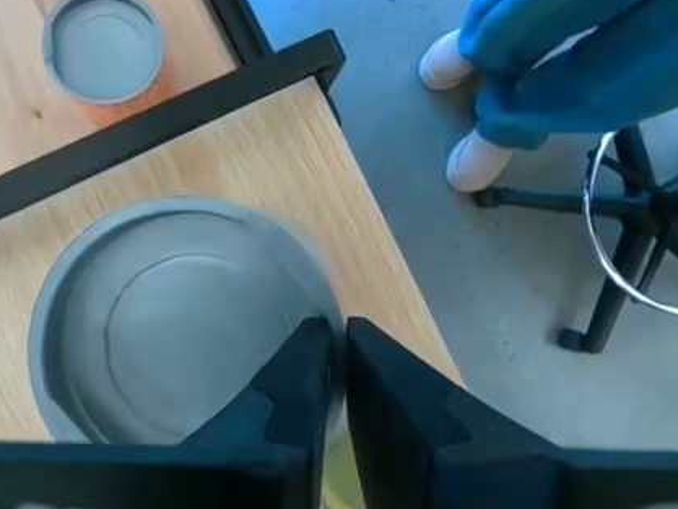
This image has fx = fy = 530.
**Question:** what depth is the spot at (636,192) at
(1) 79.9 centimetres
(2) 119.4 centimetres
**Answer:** (2)

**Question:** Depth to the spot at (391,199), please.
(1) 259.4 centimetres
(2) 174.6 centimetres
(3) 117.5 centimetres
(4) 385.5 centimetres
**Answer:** (3)

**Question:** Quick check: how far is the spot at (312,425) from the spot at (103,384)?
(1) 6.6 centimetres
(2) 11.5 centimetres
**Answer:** (1)

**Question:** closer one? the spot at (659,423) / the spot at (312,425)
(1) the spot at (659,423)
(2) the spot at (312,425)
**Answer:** (2)

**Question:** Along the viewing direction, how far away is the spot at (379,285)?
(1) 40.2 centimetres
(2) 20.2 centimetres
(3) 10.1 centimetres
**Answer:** (2)

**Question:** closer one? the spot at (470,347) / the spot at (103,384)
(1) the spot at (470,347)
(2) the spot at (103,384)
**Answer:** (2)

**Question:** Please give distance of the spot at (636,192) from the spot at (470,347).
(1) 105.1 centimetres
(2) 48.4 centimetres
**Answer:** (2)

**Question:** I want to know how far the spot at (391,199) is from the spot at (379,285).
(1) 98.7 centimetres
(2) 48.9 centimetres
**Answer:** (1)

